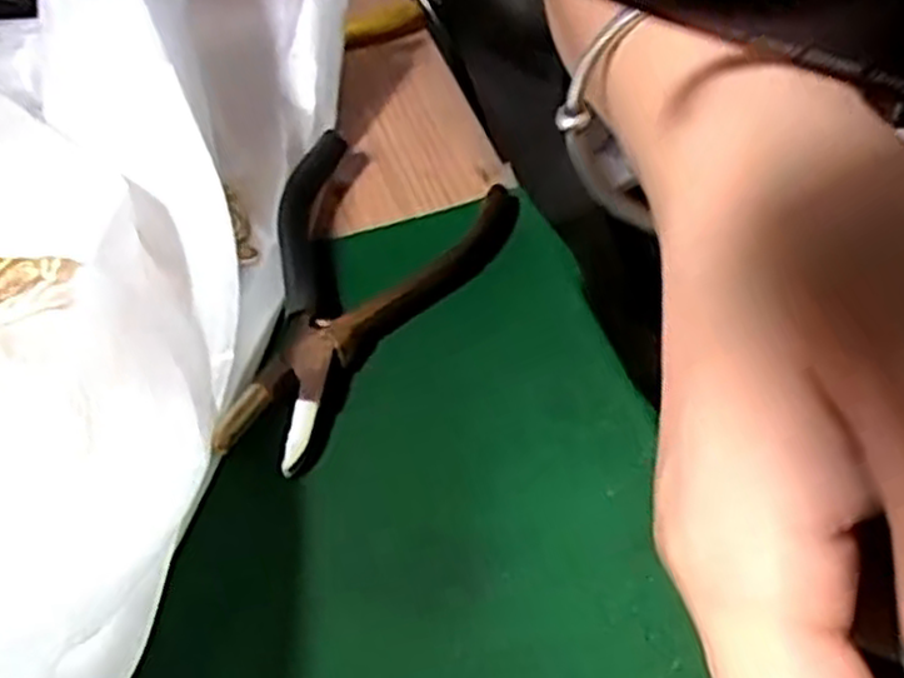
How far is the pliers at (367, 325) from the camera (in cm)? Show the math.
Opposite edges: (519, 203), (281, 467)
Actual size across the view ≈ 12.2 cm
Size in the image = √((519 − 281)² + (467 − 203)²) = 355 px
Focal length ≈ 910 px
Distance = focal length × actual size ÷ size in the image = 910 × 12.2 ÷ 355 = 31.3 cm
